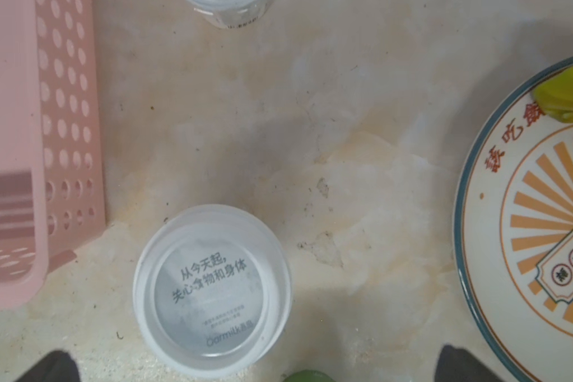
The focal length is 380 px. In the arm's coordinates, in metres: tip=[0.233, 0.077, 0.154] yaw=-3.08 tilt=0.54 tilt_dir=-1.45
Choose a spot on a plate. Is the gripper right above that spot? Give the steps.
Plate: at (543, 226)
Going straight down, the gripper lands at: (267, 277)
Error right in the image ≈ 0.165 m
Error up in the image ≈ 0.013 m
Image right, in the arm's axes = (cos(yaw), sin(yaw)) = (cos(-3.08), sin(-3.08)) = (-0.998, -0.062)
Image up, in the arm's axes = (-sin(yaw), cos(yaw)) = (0.062, -0.998)
Move = error right · image right + error up · image up = 0.165 · (-0.998, -0.062) + 0.013 · (0.062, -0.998) = (-0.164, -0.023) m
New position = tip + move = (0.233, 0.077) + (-0.164, -0.023) = (0.069, 0.054) m
Length of the move = √((-0.164)² + (-0.023)²) = 0.166 m
Lined up (within 0.02 m)? 0.166 ≥ 0.02, so no
